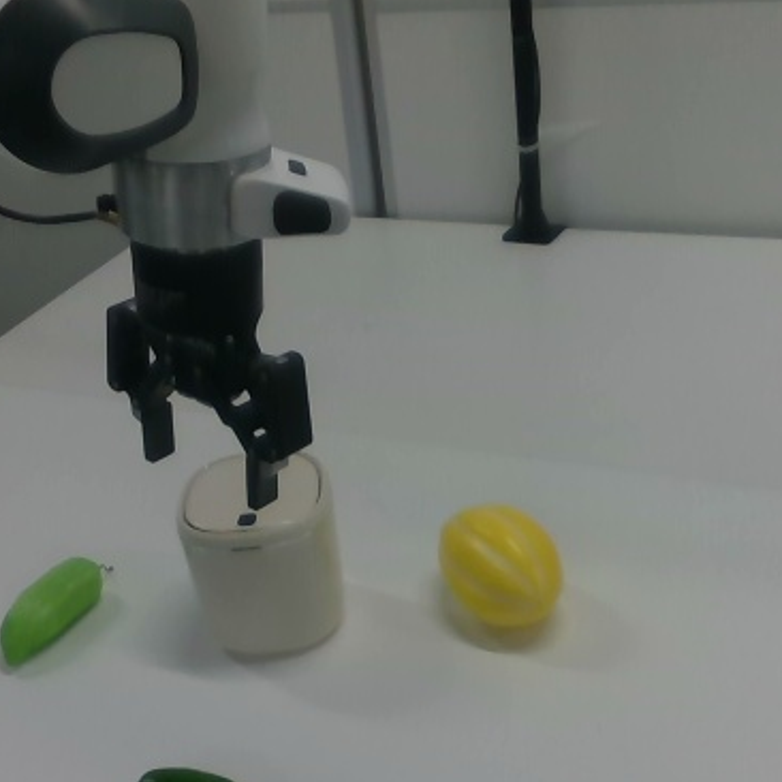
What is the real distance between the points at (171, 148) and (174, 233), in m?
0.046
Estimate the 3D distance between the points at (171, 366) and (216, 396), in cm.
3.7
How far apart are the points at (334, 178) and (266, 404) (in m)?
0.132
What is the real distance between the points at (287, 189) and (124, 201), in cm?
8.8
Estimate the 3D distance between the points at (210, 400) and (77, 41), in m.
0.237
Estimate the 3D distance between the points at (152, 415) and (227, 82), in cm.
23.9
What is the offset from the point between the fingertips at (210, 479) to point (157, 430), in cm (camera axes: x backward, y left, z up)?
-1.0, 3.5, 3.2
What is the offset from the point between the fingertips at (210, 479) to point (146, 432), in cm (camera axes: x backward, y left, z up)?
-0.4, 4.1, 3.0
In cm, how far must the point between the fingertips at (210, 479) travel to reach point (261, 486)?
5.4
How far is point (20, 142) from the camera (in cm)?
60.1
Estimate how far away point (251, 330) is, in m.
0.748
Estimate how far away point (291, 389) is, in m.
0.745
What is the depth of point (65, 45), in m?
0.580
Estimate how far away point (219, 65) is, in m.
0.652
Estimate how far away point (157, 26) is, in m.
0.607
